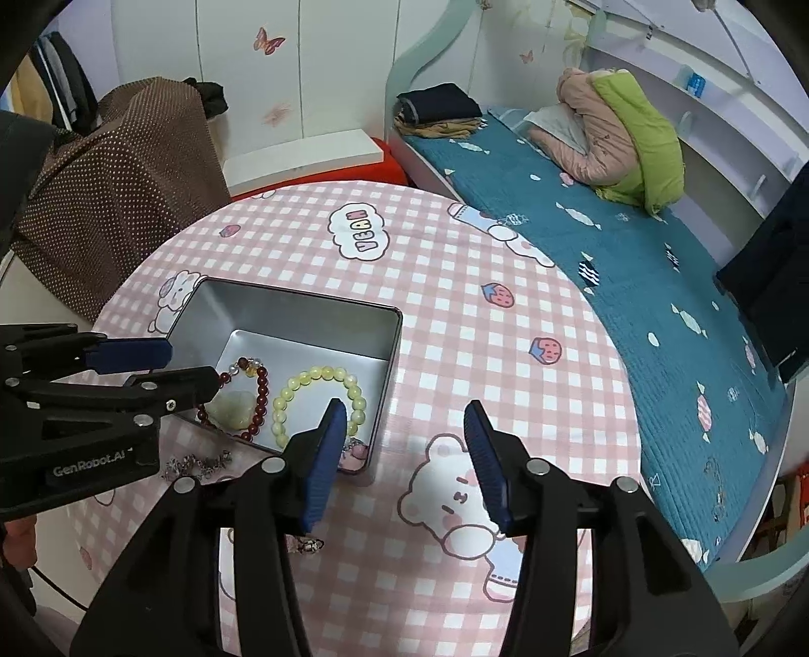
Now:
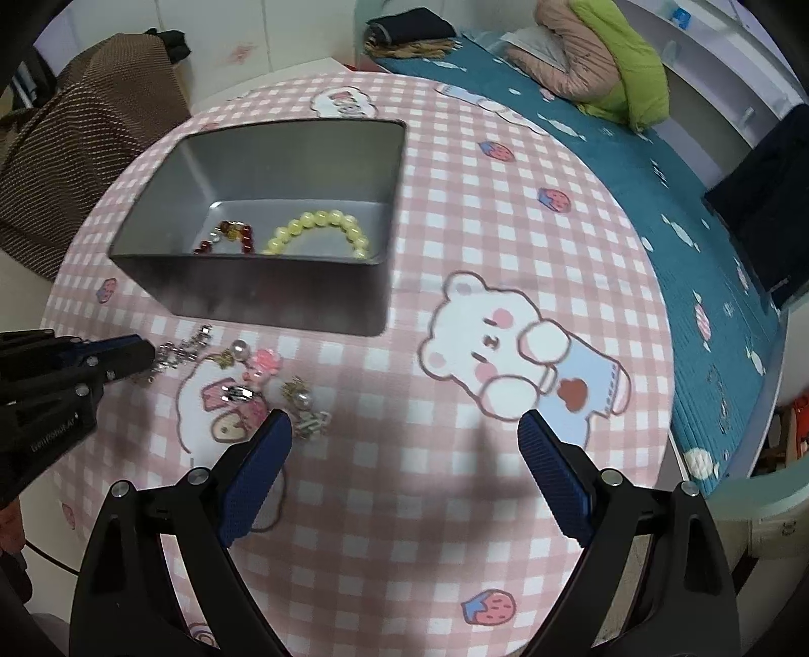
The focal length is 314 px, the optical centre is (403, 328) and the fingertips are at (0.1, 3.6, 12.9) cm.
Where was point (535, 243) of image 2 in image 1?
[518, 402]
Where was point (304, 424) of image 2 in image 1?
[303, 545]
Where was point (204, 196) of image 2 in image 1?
[225, 326]
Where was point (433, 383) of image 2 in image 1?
[406, 527]
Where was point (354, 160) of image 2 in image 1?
[356, 330]
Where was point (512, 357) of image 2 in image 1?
[477, 510]
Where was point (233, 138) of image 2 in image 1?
[250, 293]
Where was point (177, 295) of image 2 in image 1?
[200, 423]
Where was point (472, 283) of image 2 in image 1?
[452, 445]
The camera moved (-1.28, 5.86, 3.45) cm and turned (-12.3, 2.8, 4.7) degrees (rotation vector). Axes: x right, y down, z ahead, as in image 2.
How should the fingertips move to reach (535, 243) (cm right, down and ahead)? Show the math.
Same point in image 1: (518, 402)
Lens distortion: too large to triangulate
Estimated depth: about 19.4 cm
Right of the camera: about 9.0 cm
Down from the camera: about -5.8 cm
Offset = (right, down, depth) - fingertips = (9.0, -5.8, 19.4) - (0.1, 3.6, 12.9) = (8.9, -9.4, 6.5) cm
Between the fingers? no
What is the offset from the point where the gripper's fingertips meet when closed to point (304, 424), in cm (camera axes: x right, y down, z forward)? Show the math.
Same point in image 1: (303, 545)
Lens distortion: too large to triangulate
Estimated depth: about 14.3 cm
Right of the camera: about -4.9 cm
Down from the camera: about 4.7 cm
Offset = (right, down, depth) - fingertips = (-4.9, 4.7, 14.3) - (0.1, 3.6, 12.9) = (-5.0, 1.1, 1.4) cm
Between the fingers? maybe
